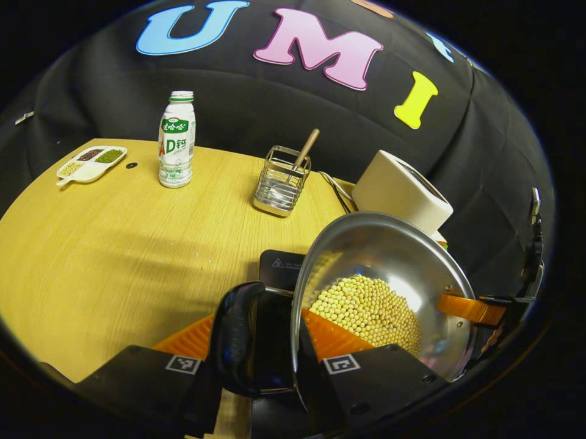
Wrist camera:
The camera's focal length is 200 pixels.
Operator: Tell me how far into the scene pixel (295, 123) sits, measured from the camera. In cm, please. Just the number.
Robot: 51.4
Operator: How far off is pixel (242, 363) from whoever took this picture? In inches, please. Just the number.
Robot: 2.5
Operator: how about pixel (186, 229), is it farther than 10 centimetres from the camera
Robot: Yes
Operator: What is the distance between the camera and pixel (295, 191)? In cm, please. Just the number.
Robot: 32.6
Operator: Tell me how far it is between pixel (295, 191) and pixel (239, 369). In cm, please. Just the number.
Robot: 29.7
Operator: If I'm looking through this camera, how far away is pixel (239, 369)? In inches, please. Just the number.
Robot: 2.3
